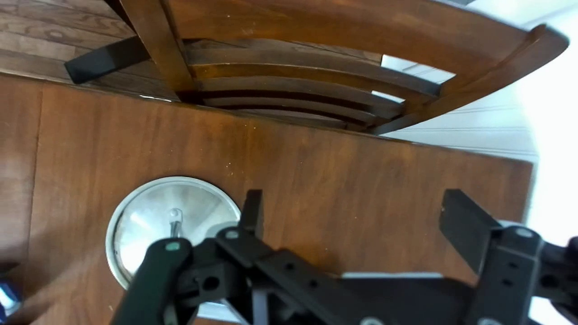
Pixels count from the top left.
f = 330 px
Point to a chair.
(316, 27)
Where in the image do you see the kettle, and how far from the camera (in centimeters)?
I can't see the kettle here.
